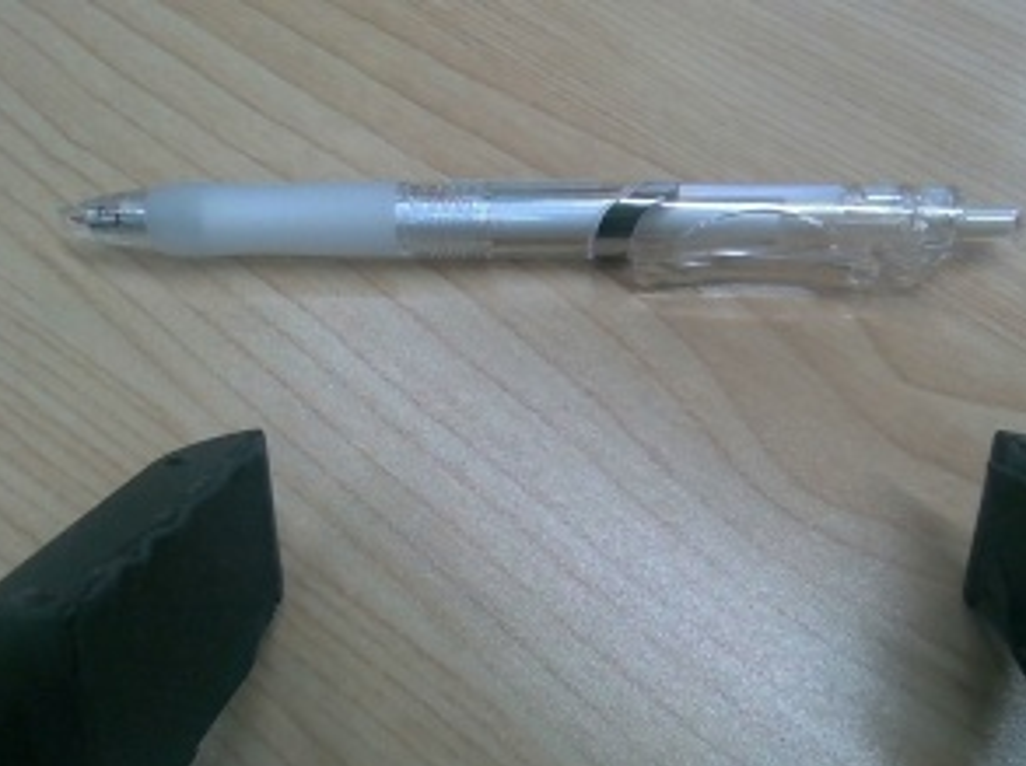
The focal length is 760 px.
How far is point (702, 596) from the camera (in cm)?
9.9
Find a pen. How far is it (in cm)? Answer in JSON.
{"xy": [698, 236], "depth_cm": 11.6}
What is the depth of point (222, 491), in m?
0.07
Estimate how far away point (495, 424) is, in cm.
11.0
